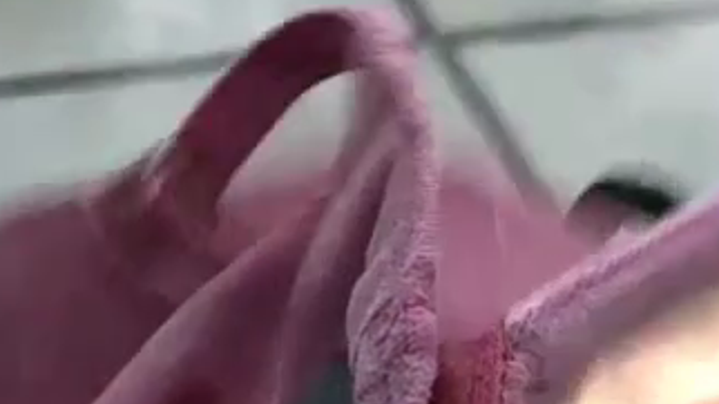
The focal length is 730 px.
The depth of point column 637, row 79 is 215.0 cm.
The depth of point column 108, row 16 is 208.0 cm.
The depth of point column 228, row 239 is 18.6 cm.
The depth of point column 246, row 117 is 18.6 cm.
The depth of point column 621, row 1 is 240.8 cm.
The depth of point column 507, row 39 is 218.0 cm.
